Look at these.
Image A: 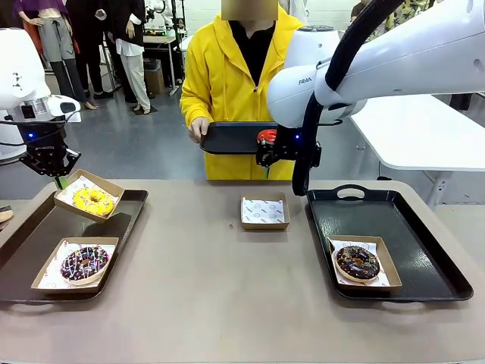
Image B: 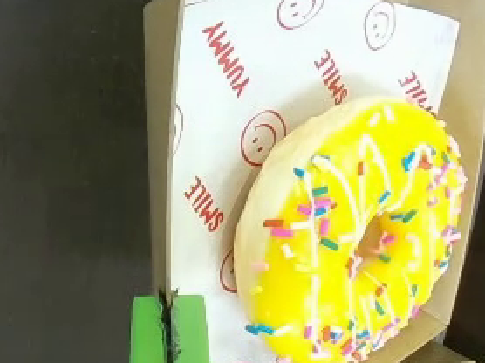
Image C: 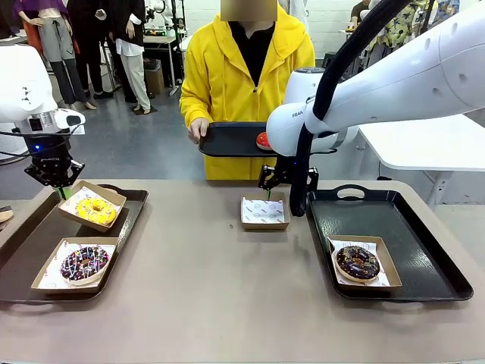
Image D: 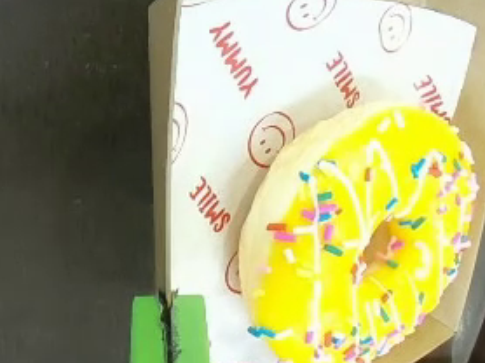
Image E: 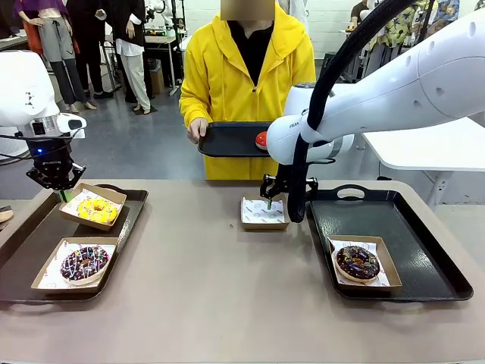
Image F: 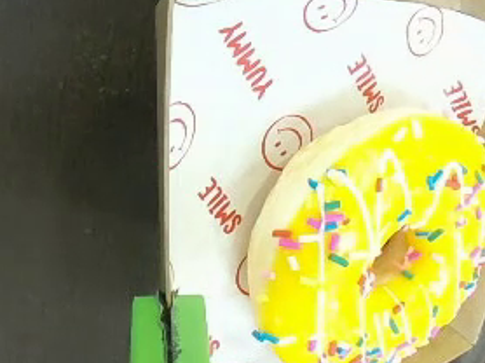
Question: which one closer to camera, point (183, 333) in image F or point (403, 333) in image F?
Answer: point (183, 333) in image F

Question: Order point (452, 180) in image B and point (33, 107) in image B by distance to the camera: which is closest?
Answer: point (452, 180) in image B

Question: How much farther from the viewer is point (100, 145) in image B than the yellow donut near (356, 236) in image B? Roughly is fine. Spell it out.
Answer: nine centimetres

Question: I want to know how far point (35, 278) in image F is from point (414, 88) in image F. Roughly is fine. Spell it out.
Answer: sixteen centimetres

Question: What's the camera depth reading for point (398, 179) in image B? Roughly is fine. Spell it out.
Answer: seventeen centimetres

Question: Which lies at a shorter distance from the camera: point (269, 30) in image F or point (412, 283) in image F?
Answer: point (269, 30) in image F

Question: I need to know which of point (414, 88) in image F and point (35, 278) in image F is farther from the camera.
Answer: point (35, 278) in image F

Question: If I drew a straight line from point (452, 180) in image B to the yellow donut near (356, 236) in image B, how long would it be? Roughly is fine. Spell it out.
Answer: four centimetres

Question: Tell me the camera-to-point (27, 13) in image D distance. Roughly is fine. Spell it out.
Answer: twenty centimetres

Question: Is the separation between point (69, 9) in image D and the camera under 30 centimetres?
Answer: yes

